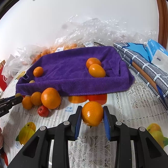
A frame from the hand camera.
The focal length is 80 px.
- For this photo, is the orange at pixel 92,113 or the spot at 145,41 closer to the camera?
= orange at pixel 92,113
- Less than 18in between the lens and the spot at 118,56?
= yes
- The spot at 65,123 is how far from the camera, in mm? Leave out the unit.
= 76
